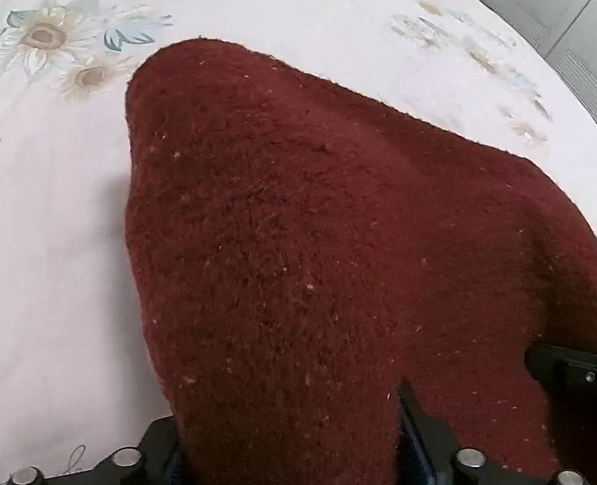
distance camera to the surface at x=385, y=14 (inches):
17
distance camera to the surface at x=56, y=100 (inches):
8
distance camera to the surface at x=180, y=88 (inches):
4
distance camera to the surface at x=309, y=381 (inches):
3
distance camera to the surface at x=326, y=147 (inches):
5
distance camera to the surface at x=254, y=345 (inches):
3
